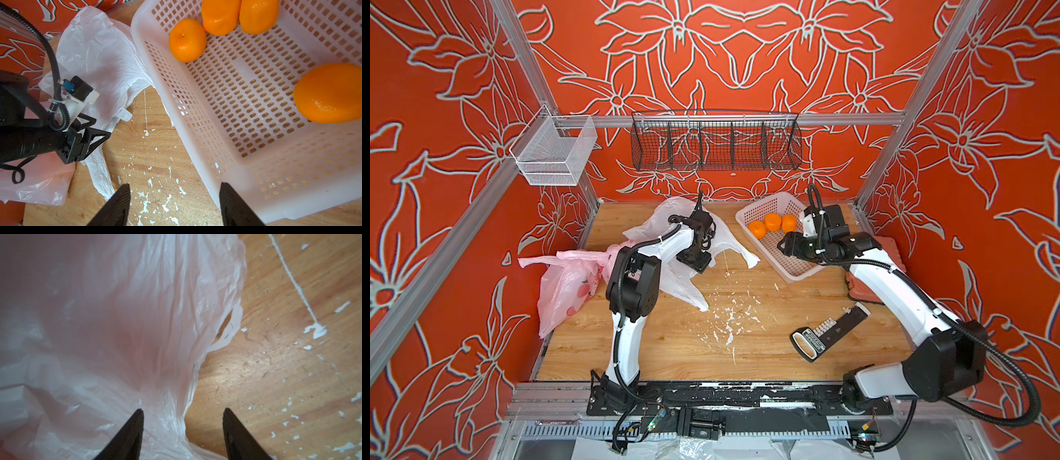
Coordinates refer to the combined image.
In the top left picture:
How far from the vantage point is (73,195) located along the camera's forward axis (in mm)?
425

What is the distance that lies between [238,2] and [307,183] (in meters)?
0.259

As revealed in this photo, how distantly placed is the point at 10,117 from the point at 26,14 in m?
0.575

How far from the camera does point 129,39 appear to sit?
1.145 feet

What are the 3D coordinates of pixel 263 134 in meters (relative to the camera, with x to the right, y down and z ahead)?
(0.141, 0.034, 0.246)

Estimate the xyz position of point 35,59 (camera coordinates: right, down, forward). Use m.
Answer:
(-0.659, -0.227, 0.603)

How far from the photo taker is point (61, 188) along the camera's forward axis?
0.383 m

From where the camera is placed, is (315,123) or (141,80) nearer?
(315,123)

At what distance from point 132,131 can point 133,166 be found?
0.082 meters

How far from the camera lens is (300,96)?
205mm

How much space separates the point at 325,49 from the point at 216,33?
16.8 centimetres

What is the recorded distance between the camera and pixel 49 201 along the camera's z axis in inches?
14.77

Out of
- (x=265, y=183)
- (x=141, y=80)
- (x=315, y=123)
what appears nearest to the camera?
(x=265, y=183)

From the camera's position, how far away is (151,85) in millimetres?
356

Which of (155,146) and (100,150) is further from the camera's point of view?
(100,150)

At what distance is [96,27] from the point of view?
37.6 centimetres

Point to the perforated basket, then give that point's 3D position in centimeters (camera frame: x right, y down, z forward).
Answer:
(261, 184), at (10.5, 8.8, 19.0)

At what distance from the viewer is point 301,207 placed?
5.46 inches
